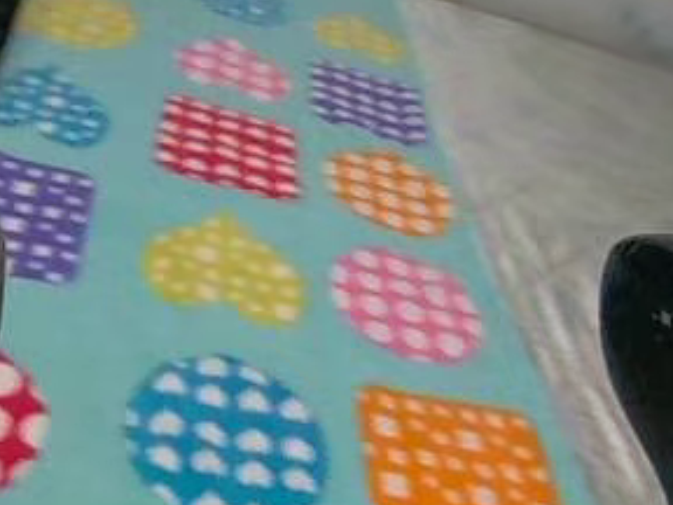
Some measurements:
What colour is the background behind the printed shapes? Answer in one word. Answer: Turquoise
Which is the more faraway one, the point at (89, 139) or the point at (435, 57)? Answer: the point at (435, 57)
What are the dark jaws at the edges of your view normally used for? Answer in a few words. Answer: Gripping and picking up objects
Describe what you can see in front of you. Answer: You are looking at a flat surface printed with rows of colourful patterned shapes, including hearts, rounded shapes and four-sided blocks. To the right is a pale, greyish surface with a slightly streaky look. Dark, glossy parts that look like gripper fingers show at the edges of the view, and the image is a bit blurry.
